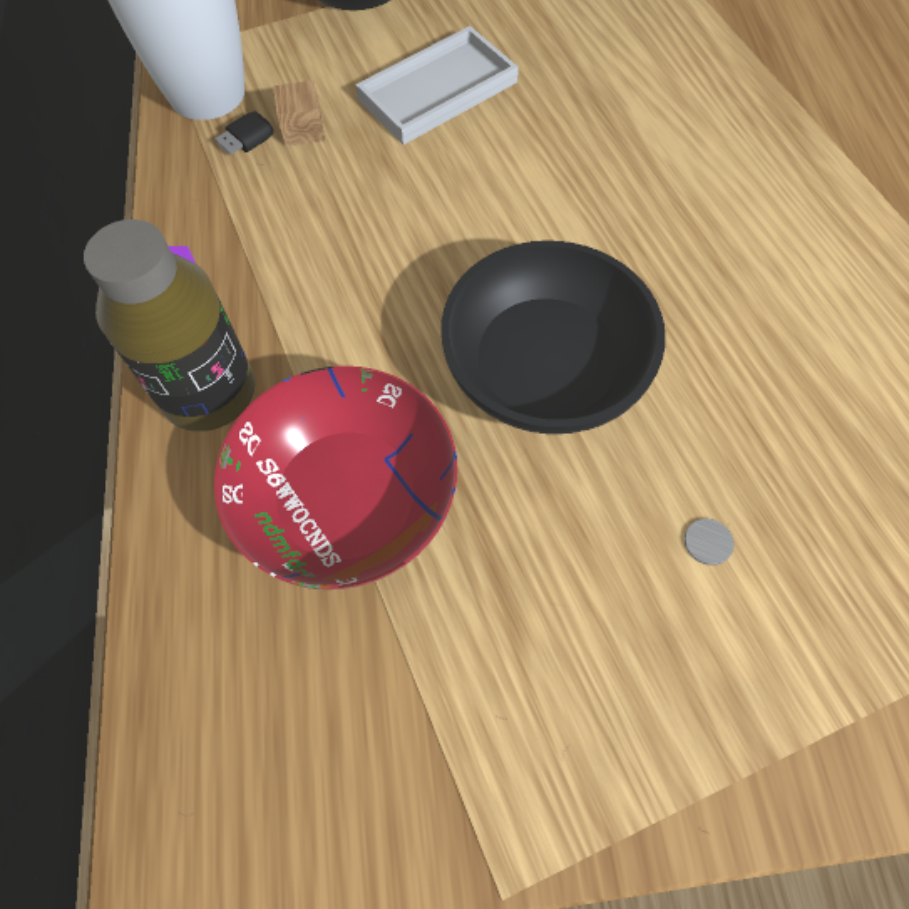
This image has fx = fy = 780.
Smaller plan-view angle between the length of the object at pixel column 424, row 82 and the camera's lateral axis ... 37°
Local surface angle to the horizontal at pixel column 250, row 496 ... 46°
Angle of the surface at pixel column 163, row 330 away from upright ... 28°
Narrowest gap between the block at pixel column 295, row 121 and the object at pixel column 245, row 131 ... 0.2 in
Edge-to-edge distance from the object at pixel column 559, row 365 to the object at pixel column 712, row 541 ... 2.3 in
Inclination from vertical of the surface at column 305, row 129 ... 0°
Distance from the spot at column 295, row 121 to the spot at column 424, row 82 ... 3.4 in
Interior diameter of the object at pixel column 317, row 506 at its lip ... 3.9 in
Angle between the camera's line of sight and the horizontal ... 65°
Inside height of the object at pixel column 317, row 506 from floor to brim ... 1.1 in
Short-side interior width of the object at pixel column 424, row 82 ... 1.6 in
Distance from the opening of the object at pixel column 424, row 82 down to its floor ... 0.3 in
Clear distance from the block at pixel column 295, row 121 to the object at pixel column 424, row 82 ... 1.0 in
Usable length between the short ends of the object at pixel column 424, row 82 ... 3.1 in
